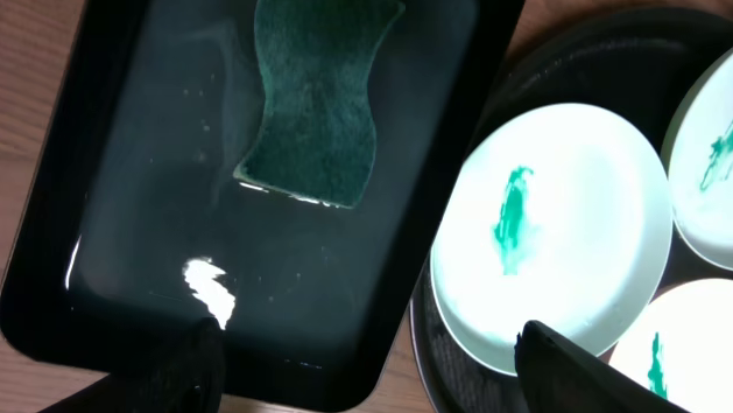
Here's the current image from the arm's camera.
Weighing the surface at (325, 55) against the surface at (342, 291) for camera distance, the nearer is the surface at (325, 55).
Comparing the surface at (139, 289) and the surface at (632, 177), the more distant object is the surface at (632, 177).
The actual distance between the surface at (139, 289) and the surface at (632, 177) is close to 33.0 cm.
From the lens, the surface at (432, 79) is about 23.2 cm away.
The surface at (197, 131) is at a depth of 21.0 cm.
